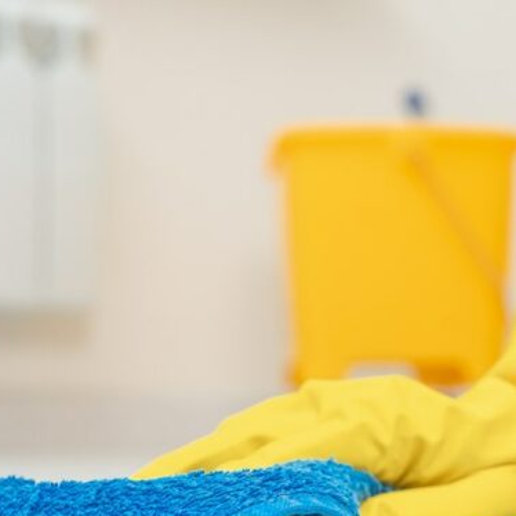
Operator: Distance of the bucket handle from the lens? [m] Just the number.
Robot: 2.28
